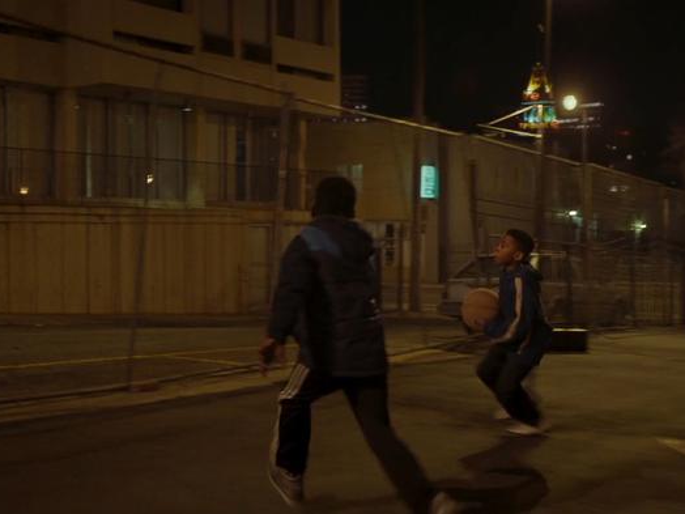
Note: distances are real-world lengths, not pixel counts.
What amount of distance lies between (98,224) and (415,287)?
6.14 meters

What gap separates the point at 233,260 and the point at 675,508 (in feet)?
54.1

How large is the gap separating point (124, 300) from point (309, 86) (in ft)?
35.5

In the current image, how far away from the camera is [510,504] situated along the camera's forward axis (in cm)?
571

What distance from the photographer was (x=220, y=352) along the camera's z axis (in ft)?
41.6

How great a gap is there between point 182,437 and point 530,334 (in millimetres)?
2519

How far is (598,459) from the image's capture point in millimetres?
6767

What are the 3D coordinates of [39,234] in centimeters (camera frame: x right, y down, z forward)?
(-560, -41, 1938)

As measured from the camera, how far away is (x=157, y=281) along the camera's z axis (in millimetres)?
20612

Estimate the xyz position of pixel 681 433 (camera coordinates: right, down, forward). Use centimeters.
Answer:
(243, 126, 764)

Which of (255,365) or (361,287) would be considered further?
(255,365)

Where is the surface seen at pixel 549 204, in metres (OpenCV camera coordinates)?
(3.21, -0.81, 16.52)

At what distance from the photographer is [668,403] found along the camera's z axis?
8960 mm

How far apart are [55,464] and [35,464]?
12cm

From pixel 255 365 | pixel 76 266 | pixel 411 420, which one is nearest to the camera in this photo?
pixel 411 420

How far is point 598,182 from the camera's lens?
58.2 ft

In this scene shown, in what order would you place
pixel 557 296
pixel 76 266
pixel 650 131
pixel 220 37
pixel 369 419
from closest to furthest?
pixel 369 419
pixel 557 296
pixel 76 266
pixel 220 37
pixel 650 131

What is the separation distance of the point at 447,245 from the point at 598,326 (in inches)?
148

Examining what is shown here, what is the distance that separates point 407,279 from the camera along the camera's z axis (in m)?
25.6

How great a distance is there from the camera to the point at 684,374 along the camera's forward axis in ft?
35.5

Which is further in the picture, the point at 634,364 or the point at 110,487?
the point at 634,364

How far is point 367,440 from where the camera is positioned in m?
5.14

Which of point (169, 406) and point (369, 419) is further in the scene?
point (169, 406)
